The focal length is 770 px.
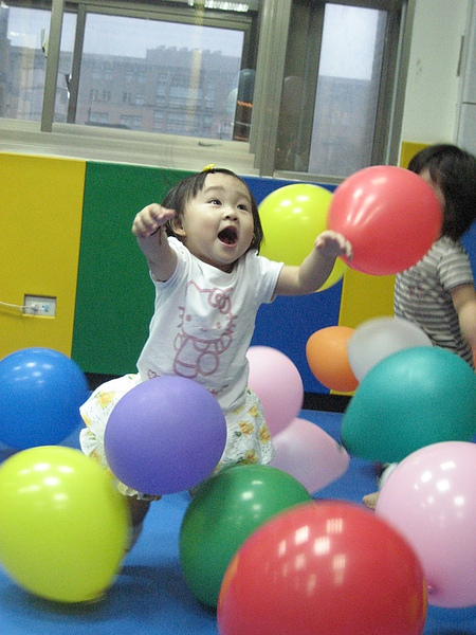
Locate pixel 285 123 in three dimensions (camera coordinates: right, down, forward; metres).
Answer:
(0.17, -0.71, 2.84)

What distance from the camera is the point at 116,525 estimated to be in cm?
108

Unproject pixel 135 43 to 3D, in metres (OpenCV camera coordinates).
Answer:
(-0.38, -1.02, 2.88)

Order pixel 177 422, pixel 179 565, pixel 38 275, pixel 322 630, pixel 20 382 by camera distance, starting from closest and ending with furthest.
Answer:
pixel 322 630 < pixel 177 422 < pixel 179 565 < pixel 20 382 < pixel 38 275

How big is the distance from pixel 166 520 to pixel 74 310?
3.99ft

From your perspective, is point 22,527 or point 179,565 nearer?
point 22,527

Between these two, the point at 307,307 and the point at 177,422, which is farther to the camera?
the point at 307,307

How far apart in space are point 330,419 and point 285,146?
103cm

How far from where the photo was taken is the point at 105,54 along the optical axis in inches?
113

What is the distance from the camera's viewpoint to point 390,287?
2.54 metres

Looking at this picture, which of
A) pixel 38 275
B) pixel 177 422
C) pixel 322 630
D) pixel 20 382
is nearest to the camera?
pixel 322 630

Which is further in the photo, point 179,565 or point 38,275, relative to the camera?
point 38,275

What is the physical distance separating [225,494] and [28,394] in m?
0.70

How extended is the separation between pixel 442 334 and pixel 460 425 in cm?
48

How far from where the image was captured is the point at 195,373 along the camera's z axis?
50.2 inches

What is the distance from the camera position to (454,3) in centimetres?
267

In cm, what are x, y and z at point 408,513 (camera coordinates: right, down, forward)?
(22, 26, 101)

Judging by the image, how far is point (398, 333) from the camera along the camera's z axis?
152 centimetres

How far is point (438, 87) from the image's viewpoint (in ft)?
8.80

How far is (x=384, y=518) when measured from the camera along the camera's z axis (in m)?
1.06

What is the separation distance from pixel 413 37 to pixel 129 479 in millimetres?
2170

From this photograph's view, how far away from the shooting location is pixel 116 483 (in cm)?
119

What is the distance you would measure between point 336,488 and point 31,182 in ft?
4.73
